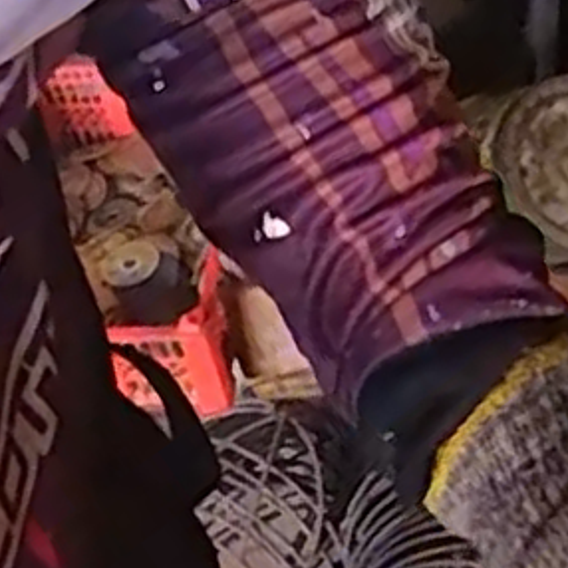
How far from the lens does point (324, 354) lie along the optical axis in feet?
1.217

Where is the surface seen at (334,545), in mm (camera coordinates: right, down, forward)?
(53, 265, 1212)

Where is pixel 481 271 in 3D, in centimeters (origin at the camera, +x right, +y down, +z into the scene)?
(5.6, -0.4, 32.9)

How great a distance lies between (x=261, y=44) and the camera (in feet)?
1.143

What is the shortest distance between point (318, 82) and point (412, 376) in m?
0.091

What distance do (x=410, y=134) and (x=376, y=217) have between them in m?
0.028

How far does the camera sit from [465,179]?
345 mm

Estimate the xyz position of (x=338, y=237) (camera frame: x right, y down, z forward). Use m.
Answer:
(0.016, -0.014, 0.341)

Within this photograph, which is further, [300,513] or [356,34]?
[300,513]

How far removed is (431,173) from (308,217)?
3.8 cm

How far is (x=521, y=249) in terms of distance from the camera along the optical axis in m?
0.337

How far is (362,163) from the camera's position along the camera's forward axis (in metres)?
0.341

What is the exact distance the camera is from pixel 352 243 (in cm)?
33.9

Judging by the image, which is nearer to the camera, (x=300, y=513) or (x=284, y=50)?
(x=284, y=50)

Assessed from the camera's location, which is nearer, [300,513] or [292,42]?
[292,42]

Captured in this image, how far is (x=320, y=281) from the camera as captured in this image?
35.2 centimetres

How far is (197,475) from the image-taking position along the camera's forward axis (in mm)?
515

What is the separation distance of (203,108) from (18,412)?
0.109m

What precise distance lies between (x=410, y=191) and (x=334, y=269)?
3.2 cm

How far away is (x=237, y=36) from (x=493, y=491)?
15.1 centimetres

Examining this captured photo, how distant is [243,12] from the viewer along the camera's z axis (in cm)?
35.0
